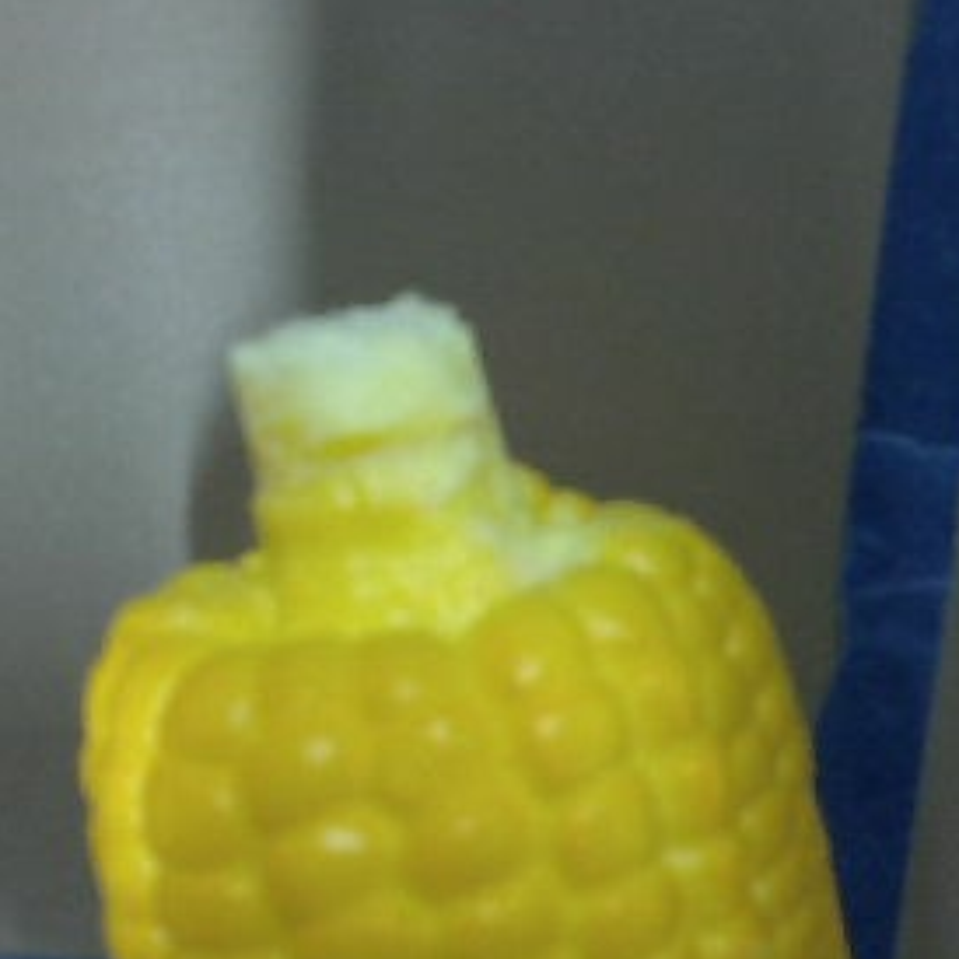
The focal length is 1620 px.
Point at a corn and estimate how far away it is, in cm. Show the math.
Position in the image: (460, 852)
Edges: (100, 874), (806, 744)
Apparent size = √((806 - 100)² + (874 - 744)²) = 718 px
True size ≈ 4.8 cm
Depth = focal length · true size / apparent size = 1620 · 4.8 / 718 = 10.8 cm
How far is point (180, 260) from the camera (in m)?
0.141
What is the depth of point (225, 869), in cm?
10.0
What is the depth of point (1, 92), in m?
0.138
